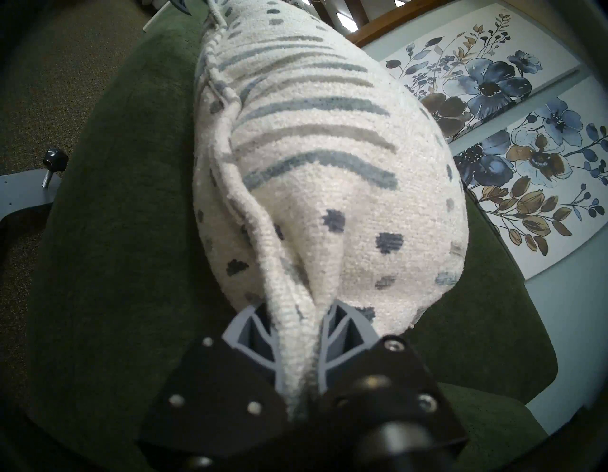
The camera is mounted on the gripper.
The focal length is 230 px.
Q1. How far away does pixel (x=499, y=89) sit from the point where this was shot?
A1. 92.0 centimeters

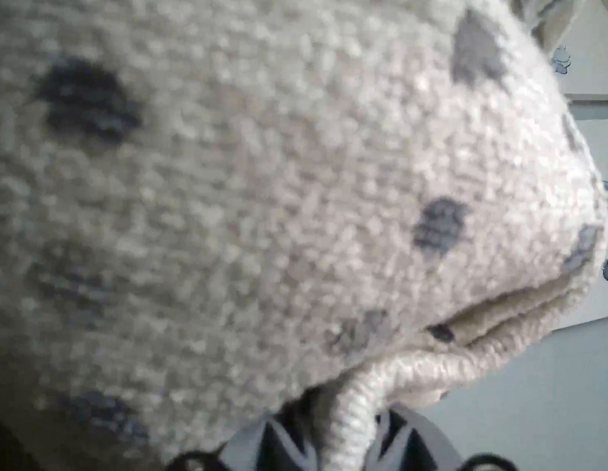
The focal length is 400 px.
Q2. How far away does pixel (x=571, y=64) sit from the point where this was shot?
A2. 123.7 centimeters

